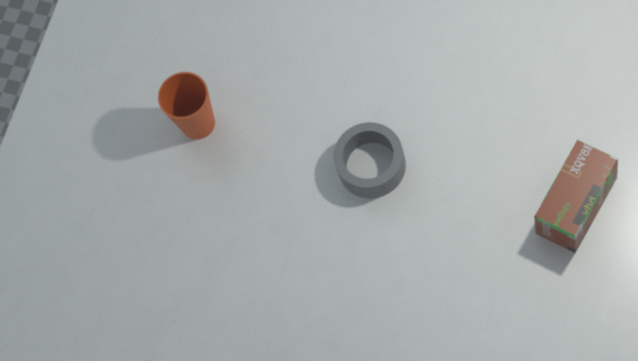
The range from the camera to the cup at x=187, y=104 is 2.67m.
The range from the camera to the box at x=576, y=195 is 2.47m.
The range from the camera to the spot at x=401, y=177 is 2.59m.
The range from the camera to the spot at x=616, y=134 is 2.58m.
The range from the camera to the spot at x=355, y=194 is 2.60m.
